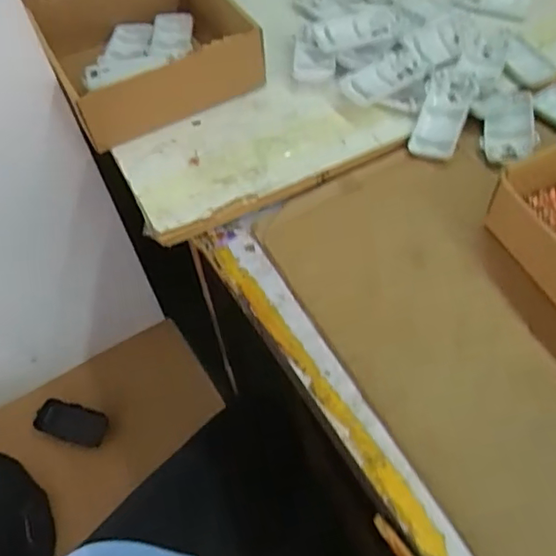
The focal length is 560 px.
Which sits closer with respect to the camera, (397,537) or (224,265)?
(397,537)

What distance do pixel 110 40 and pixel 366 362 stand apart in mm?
497

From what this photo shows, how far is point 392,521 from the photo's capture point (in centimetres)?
38.8

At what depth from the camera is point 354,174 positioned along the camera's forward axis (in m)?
0.562

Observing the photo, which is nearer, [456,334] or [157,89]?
[456,334]

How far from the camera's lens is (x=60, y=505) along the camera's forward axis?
2.689ft

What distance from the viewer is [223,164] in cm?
56.4

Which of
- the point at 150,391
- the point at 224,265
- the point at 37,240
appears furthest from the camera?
the point at 150,391

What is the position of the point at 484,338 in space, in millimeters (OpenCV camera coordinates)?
(165, 48, 448)

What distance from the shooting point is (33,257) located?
27.61 inches

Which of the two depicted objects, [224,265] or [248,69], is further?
[248,69]

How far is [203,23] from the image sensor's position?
67.6 centimetres

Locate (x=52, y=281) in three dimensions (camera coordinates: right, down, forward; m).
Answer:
(-0.300, 0.004, 0.742)

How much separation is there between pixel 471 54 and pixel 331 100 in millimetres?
158

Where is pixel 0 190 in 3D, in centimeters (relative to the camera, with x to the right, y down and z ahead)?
(-31.0, -9.8, 62.3)

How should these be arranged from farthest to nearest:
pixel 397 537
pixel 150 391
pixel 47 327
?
1. pixel 150 391
2. pixel 47 327
3. pixel 397 537

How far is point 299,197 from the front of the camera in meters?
0.553

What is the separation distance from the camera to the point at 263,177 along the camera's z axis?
548mm

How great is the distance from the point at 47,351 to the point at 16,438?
0.496 feet

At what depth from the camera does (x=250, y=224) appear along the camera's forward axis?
0.544 meters

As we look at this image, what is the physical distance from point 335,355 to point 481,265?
0.152 metres

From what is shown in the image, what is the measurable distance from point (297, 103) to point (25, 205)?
1.103ft

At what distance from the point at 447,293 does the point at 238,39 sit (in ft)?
1.076
